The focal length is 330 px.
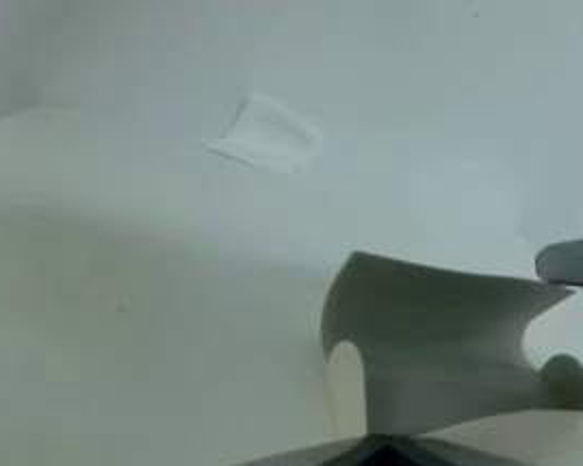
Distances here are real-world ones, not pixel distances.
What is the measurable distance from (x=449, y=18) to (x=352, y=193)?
279mm

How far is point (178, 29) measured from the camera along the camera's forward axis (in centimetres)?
38.3

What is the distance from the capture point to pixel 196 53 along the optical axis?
39.7 centimetres

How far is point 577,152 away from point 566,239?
20.8 cm

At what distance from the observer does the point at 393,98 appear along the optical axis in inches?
16.86

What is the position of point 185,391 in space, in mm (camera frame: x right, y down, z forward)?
(-46, 63, 128)

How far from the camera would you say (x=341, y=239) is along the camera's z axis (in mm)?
284

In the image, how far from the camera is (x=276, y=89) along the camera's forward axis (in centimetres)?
42.2

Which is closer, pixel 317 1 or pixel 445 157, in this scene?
pixel 317 1

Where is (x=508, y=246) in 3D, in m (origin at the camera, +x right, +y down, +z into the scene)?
(0.327, 0.013, 0.426)

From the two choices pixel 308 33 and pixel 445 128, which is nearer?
pixel 308 33

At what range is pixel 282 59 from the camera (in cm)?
40.5

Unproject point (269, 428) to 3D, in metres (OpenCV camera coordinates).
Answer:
(-0.012, 0.077, 0.121)

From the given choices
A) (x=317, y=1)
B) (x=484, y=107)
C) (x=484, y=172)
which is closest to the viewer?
(x=317, y=1)

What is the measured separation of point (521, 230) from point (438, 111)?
1.014 feet

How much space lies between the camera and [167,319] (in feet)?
0.528

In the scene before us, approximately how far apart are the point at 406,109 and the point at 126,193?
0.363m

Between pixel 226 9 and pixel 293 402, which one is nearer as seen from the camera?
pixel 293 402

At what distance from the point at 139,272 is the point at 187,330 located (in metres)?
0.052

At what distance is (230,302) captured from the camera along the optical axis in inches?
7.19

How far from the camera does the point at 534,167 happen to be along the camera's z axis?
474 millimetres

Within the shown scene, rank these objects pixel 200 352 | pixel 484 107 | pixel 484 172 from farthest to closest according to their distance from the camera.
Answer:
pixel 484 172 > pixel 484 107 > pixel 200 352
